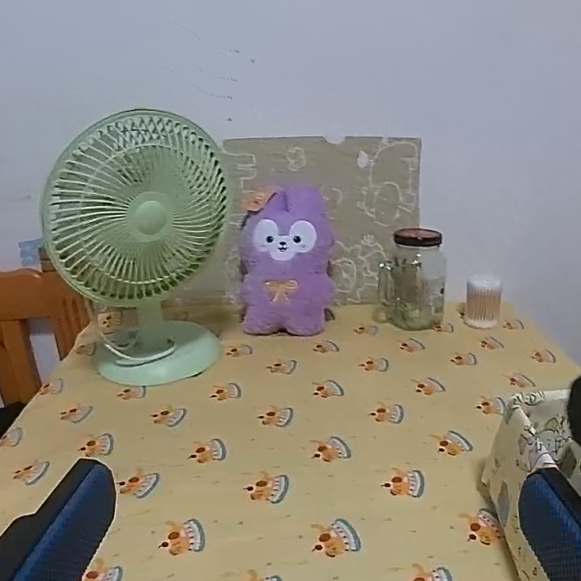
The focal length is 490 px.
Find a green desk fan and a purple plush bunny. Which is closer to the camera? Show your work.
Green desk fan: at (134, 204), depth ≈ 45.9 cm
Purple plush bunny: at (288, 290), depth ≈ 68.9 cm
Compare the depths: 45.9 < 68.9
Answer: green desk fan
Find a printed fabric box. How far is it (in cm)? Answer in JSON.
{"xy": [535, 437], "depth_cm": 28.9}
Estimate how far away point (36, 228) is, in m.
0.721
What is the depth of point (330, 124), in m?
0.717
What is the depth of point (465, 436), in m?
0.464
